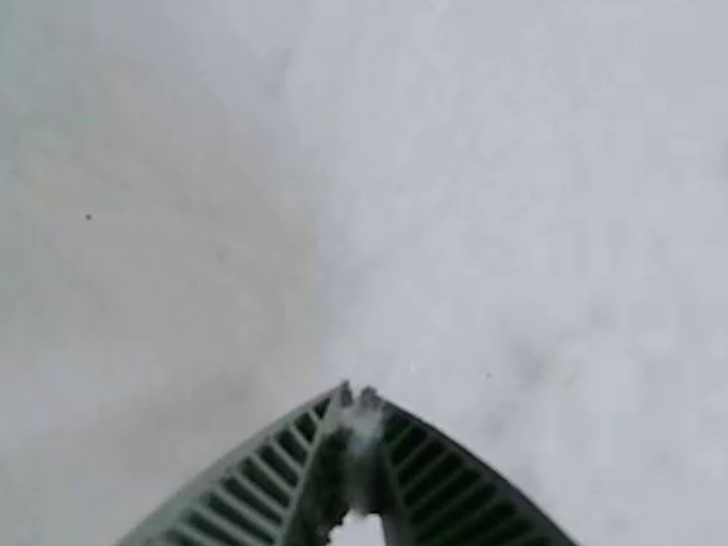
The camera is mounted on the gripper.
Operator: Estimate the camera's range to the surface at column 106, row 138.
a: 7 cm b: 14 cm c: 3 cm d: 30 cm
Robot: b
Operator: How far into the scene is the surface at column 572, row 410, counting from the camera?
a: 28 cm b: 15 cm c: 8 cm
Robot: b
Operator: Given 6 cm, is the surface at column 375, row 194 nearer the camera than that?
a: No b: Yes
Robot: a
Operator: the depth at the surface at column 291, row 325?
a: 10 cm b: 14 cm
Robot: b
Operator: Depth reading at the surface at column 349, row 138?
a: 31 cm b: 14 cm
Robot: b
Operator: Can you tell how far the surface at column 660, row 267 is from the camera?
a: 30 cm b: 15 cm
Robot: b
